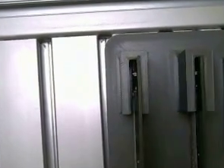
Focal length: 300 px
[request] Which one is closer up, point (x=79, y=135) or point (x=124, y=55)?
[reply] Point (x=124, y=55).
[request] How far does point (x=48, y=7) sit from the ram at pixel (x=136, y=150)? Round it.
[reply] ~11 centimeters.
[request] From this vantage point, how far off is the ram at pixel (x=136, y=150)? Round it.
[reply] ~17 centimeters.
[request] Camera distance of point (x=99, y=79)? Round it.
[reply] ~19 centimeters.
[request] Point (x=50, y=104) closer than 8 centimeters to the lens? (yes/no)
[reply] No.
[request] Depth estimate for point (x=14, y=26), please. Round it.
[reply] ~20 centimeters.
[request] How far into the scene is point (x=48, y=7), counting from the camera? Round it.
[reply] ~20 centimeters.
